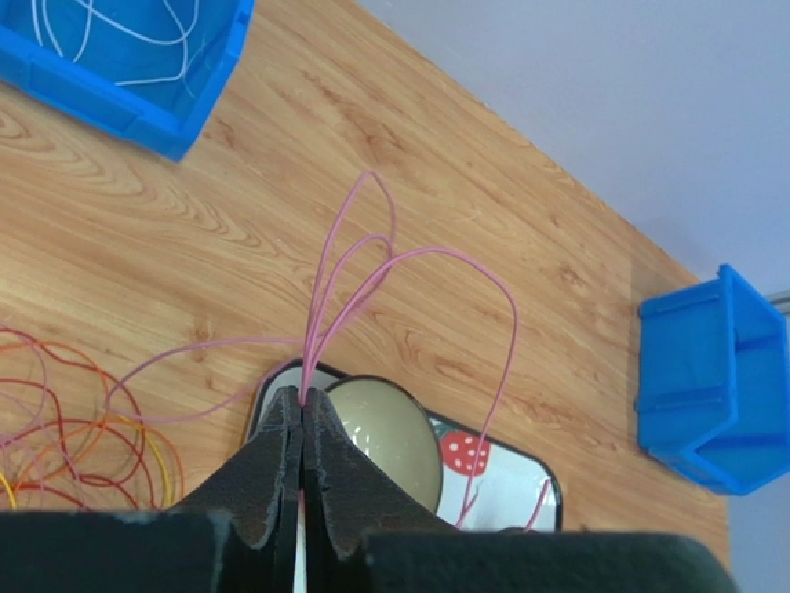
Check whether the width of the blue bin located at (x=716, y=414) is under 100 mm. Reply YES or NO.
NO
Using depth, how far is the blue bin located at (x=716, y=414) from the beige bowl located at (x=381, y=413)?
43.9 cm
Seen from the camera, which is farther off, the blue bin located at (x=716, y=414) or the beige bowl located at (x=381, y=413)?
The blue bin
